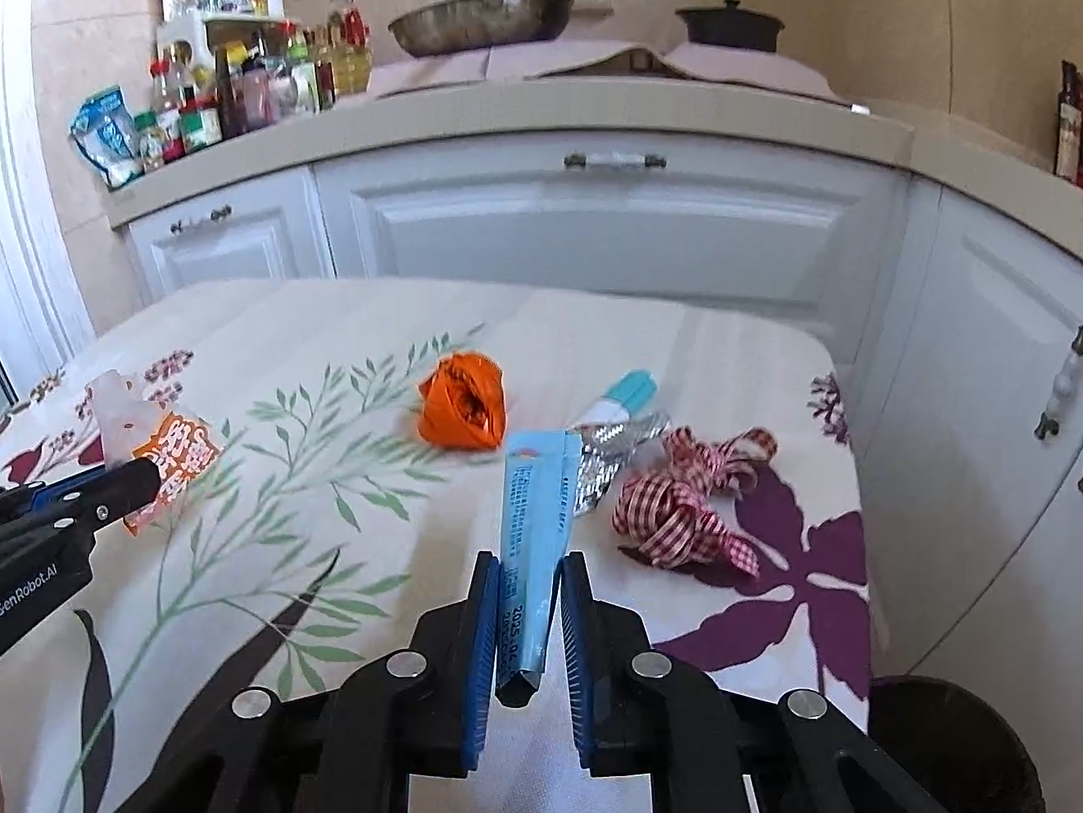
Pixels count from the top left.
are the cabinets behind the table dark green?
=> No, they're white.
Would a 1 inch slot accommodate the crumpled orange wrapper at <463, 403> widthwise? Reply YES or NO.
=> NO
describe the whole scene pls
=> A gripper with dark jaws is working above a table covered by a floral cloth, where wrappers and a piece of checked fabric are scattered, and part of another gripper shows at the left. Behind the table are pale kitchen cabinets and a counter with bottles, jars and cookware. A dark round bin sits on the floor at the lower right.
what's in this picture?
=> A black robotic gripper holds a narrow printed packet over a table with a leaf-patterned cloth in a kitchen, with a few crumpled items lying nearby.
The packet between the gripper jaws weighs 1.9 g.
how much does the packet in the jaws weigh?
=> 1.9 g
